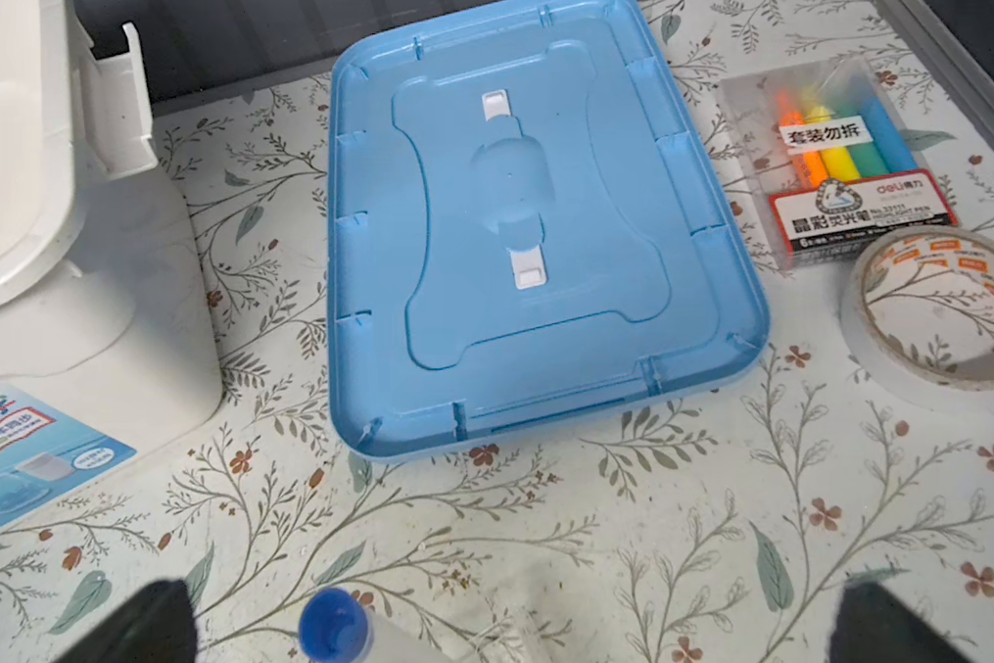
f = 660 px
**Question:** Which direction, right or left, gets the tape roll at (950, 313) over to the blue lid at (539, 264)?
**Answer:** left

**Question:** I need to know whether the blue lid at (539, 264) is narrow enough for fingers that open to 0.6m. Is it? True or false?
**Answer:** true

